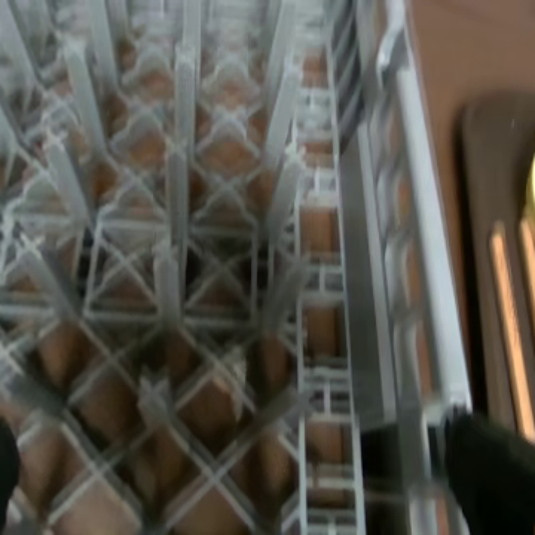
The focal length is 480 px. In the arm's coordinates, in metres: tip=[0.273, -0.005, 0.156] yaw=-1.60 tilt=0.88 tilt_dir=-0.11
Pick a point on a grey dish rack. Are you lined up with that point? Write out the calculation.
Grey dish rack: pixel (21, 153)
Going straight down, the gripper lands at: (193, 465)
Error right in the image ≈ -0.113 m
Error up in the image ≈ 0.176 m
Image right, in the arm's axes = (cos(yaw), sin(yaw)) = (cos(-1.60), sin(-1.60)) = (-0.029, -1.000)
Image up, in the arm's axes = (-sin(yaw), cos(yaw)) = (1.000, -0.029)
Move = error right * image right + error up * image up = -0.113 * (-0.029, -1.000) + 0.176 * (1.000, -0.029) = (0.179, 0.108) m
Target = tip + move = (0.273, -0.005) + (0.179, 0.108) = (0.452, 0.103) m
Distance to move = sqrt(0.179^2 + 0.108^2) = 0.209 m
Lined up (within 0.02 m)? 0.209 >= 0.02, so no
